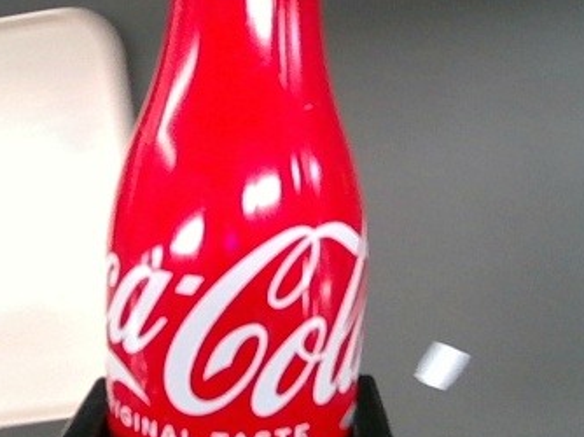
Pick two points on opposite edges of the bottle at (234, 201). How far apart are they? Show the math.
Physical size ≈ 4.2 cm
Edges: (116, 201), (361, 201)
Size in the image = 361 - 116 = 245 px
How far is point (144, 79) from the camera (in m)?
0.439
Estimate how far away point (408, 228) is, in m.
0.441
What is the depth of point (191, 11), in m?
0.111
